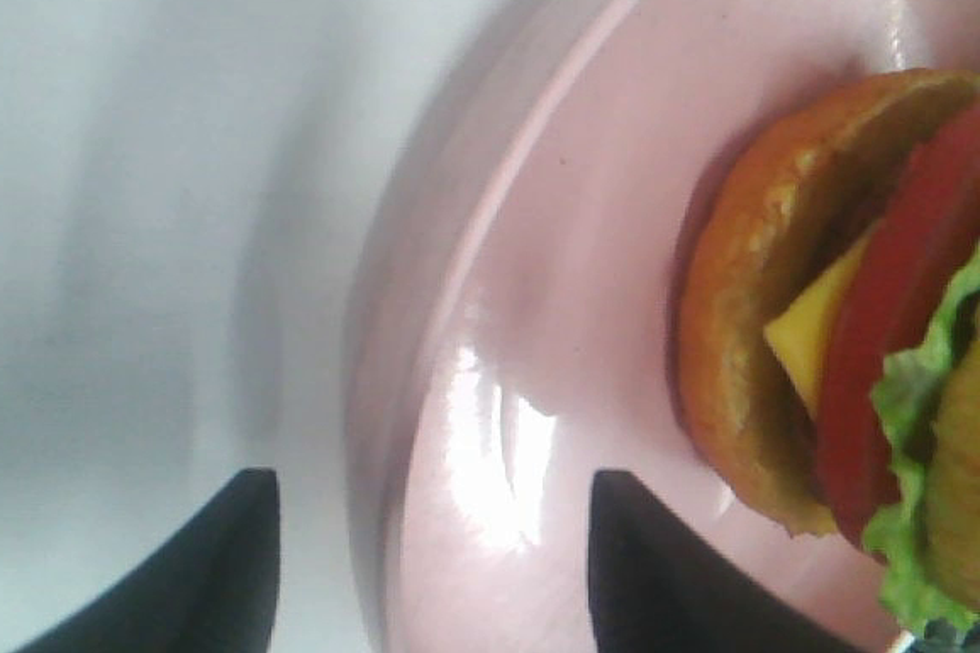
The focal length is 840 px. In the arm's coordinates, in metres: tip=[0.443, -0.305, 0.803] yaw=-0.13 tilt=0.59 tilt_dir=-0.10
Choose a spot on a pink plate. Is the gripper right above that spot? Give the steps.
Pink plate: at (511, 314)
Spot straight below the gripper: (400, 495)
Gap right in the image ≈ 0.042 m
Gap up in the image ≈ 0.014 m
Image right, in the arm's axes = (cos(yaw), sin(yaw)) = (cos(-0.13), sin(-0.13)) = (0.992, -0.130)
Image up, in the arm's axes = (-sin(yaw), cos(yaw)) = (0.130, 0.992)
Move = gap right · image right + gap up · image up = 0.042 · (0.992, -0.130) + 0.014 · (0.130, 0.992) = (0.043, 0.008) m
New position = tip + move = (0.443, -0.305) + (0.043, 0.008) = (0.486, -0.297) m
Length of the move = √(0.043² + 0.008²) = 0.044 m
Lined up (within 0.02 m)? 0.044 ≥ 0.02, so no
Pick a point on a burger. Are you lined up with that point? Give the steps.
Burger: at (831, 345)
Spot straight below the gripper: (400, 495)
Gap right in the image ≈ 0.082 m
Gap up in the image ≈ 0.013 m
Image right, in the arm's axes = (cos(yaw), sin(yaw)) = (cos(-0.13), sin(-0.13)) = (0.992, -0.130)
Image up, in the arm's axes = (-sin(yaw), cos(yaw)) = (0.130, 0.992)
Move = gap right · image right + gap up · image up = 0.082 · (0.992, -0.130) + 0.013 · (0.130, 0.992) = (0.083, 0.002) m
New position = tip + move = (0.443, -0.305) + (0.083, 0.002) = (0.526, -0.303) m
Length of the move = √(0.083² + 0.002²) = 0.083 m
Lined up (within 0.02 m)? 0.083 ≥ 0.02, so no
